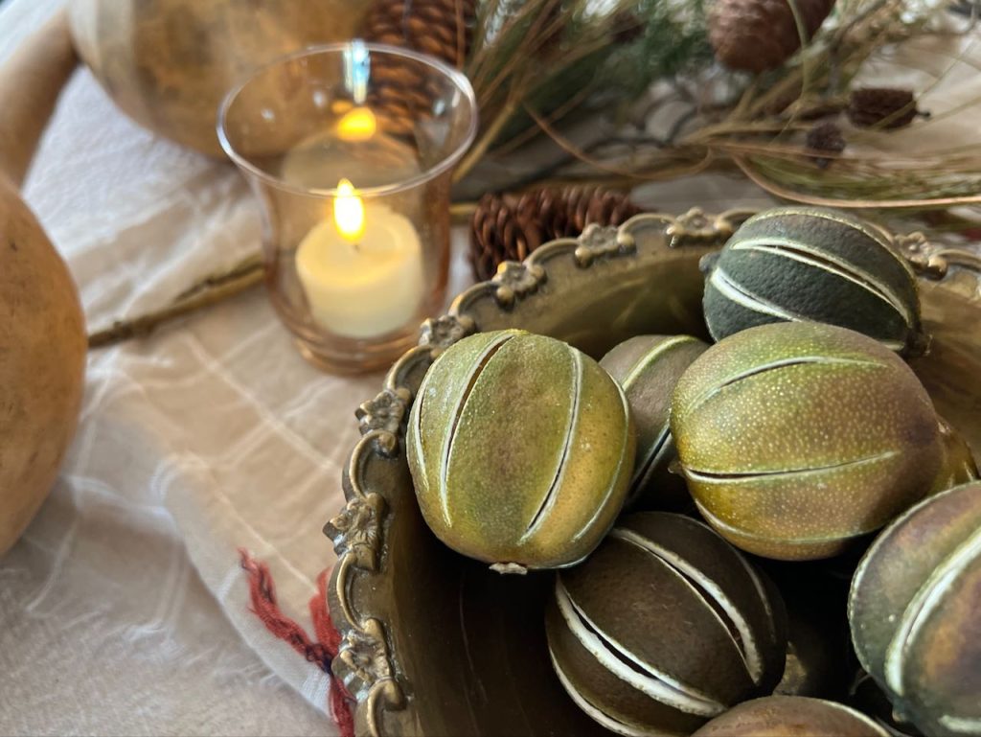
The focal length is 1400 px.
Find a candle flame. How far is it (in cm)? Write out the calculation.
Position in the image: (349, 212)
Endpoints: (343, 179), (353, 241)
Span in pixels = sqrt((353 - 343)^2 + (241 - 179)^2) = 63 px
Real span: about 1.6 cm
Depth = focal length * real span / span in pixels = 1400 * 1.6 / 63 = 35.6 cm
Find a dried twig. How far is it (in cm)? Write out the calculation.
Position in the image: (212, 293)
Endpoints: (88, 340), (474, 202)
Span in pixels = sqrt((474 - 88)^2 + (340 - 202)^2) = 410 px
Real span: about 11.6 cm
Depth = focal length * real span / span in pixels = 1400 * 11.6 / 410 = 39.6 cm
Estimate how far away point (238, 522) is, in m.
0.355
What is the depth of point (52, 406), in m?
0.326
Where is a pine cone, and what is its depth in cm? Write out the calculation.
Position in the image: (536, 222)
Endpoints: (470, 242), (625, 195)
Span in pixels = sqrt((625 - 470)^2 + (242 - 195)^2) = 162 px
Real span: about 4.3 cm
Depth = focal length * real span / span in pixels = 1400 * 4.3 / 162 = 37.2 cm
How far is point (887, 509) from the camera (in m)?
0.267
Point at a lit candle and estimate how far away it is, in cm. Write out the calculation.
Position in the image: (361, 268)
Endpoints: (350, 181), (371, 336)
Span in pixels = sqrt((371 - 350)^2 + (336 - 181)^2) = 156 px
Real span: about 4.2 cm
Depth = focal length * real span / span in pixels = 1400 * 4.2 / 156 = 37.7 cm
